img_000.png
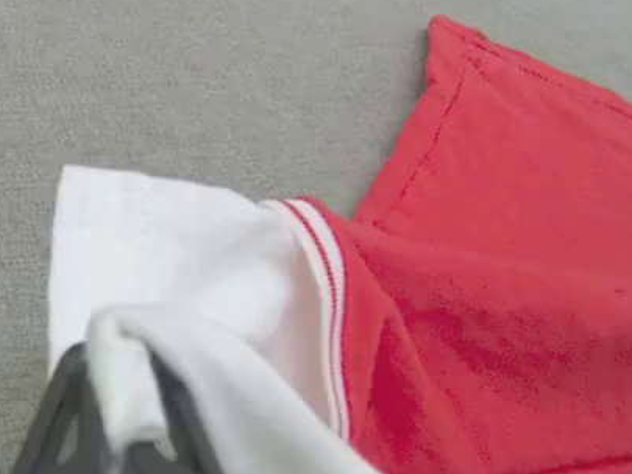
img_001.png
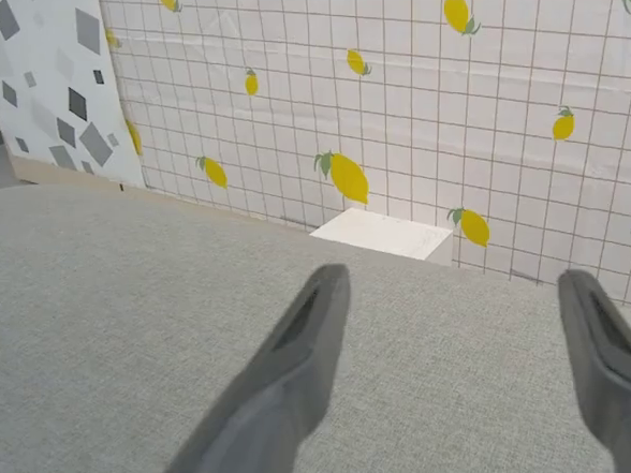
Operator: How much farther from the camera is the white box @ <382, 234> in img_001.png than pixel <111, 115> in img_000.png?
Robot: 0.657 metres
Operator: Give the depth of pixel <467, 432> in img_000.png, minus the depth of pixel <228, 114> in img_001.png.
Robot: -0.899 metres
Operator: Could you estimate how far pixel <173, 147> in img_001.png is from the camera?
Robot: approximately 1.268 metres
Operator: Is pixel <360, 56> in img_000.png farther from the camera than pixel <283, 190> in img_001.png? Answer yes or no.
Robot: no
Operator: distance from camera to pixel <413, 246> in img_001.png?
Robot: approximately 0.891 metres
